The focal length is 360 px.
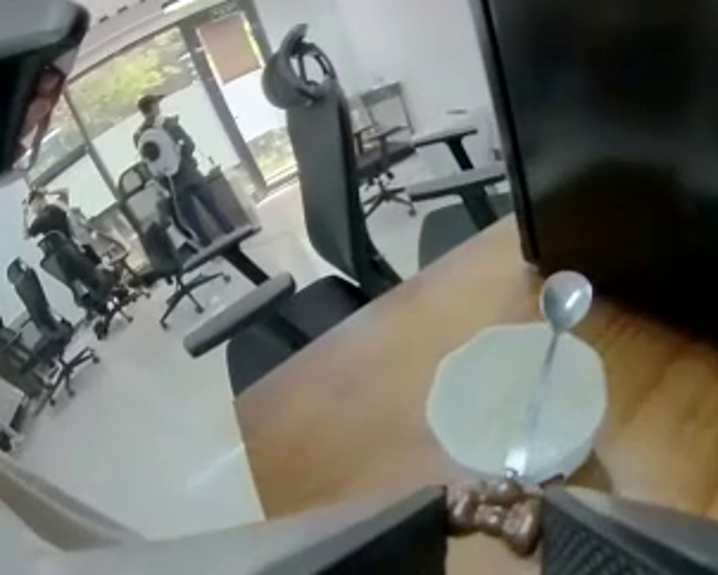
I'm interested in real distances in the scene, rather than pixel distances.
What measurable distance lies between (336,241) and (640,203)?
759 mm

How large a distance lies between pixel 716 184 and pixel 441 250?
99.0cm

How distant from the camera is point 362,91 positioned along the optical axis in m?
3.833

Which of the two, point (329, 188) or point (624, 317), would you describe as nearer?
point (624, 317)

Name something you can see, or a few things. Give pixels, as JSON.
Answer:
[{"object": "white cup", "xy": [476, 416]}]

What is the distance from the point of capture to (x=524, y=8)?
0.213m

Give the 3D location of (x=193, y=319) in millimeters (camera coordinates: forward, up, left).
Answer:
(2975, -238, 1335)

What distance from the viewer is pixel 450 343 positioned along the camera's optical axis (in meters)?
0.355

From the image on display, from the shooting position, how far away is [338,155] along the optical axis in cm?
72.8

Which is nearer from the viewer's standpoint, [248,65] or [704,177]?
[704,177]

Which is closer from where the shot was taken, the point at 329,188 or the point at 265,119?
the point at 329,188

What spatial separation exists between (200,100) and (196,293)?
2403 millimetres

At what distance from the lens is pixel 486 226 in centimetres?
81.9

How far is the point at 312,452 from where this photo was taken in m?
0.325

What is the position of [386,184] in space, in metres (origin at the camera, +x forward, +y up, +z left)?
(2.811, 0.808, -0.188)

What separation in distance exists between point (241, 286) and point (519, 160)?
2.990 metres

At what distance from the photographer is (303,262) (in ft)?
10.090

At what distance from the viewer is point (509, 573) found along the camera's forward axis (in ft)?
0.539
